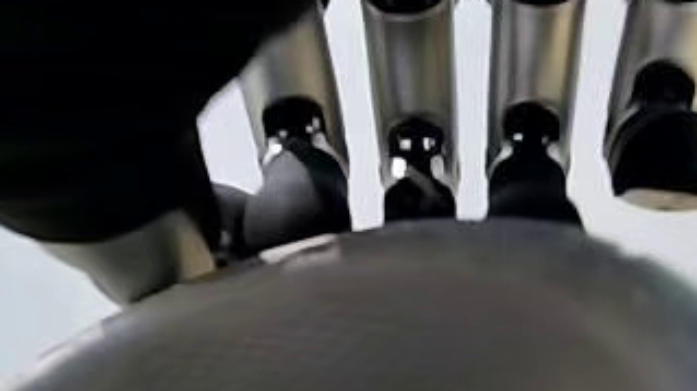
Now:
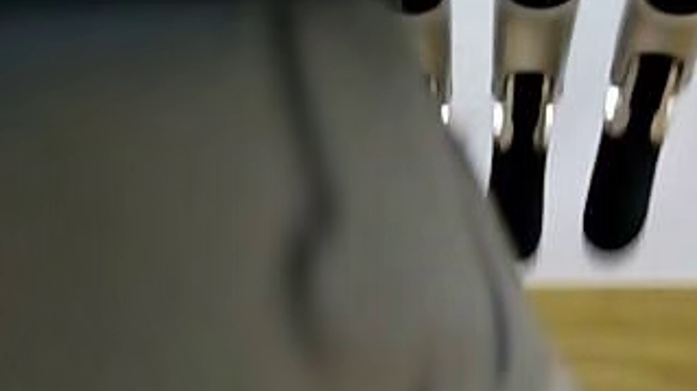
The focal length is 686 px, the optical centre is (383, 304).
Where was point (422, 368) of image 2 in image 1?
moved
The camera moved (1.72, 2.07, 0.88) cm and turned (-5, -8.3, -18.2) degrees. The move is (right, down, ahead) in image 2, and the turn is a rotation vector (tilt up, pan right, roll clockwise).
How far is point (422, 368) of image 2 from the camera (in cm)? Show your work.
Same point in image 1: it moved, so can't triangulate
Estimated depth ≈ 7.4 cm
